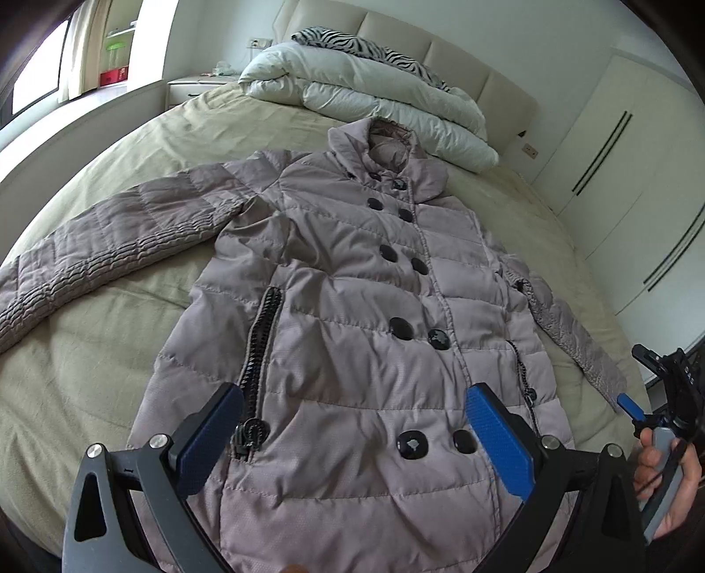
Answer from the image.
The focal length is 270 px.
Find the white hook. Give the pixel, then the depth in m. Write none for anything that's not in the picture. none
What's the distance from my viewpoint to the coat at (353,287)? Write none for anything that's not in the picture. 0.266 m.
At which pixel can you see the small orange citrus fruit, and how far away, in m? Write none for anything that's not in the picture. none
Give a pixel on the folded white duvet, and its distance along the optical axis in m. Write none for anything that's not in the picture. (379,93), 0.674 m
